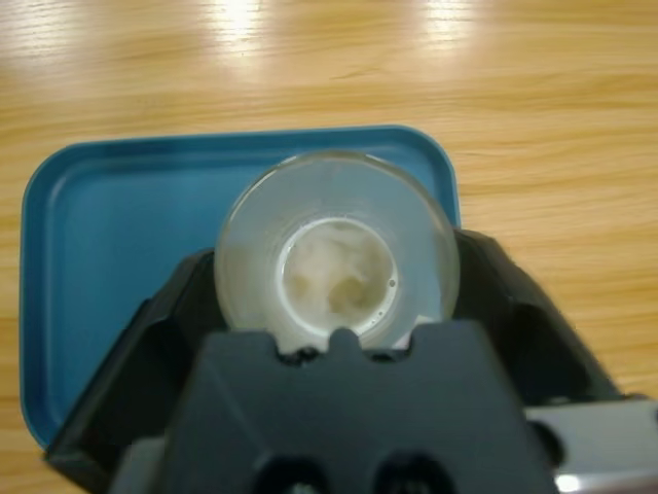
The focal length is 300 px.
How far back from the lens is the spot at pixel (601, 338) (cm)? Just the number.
17.5

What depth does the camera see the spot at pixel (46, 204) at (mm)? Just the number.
179

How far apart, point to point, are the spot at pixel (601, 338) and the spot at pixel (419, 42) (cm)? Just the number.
20.9

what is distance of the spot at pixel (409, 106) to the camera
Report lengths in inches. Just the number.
7.4

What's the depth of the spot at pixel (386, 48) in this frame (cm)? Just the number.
19.1

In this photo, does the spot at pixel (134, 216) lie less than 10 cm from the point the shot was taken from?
No

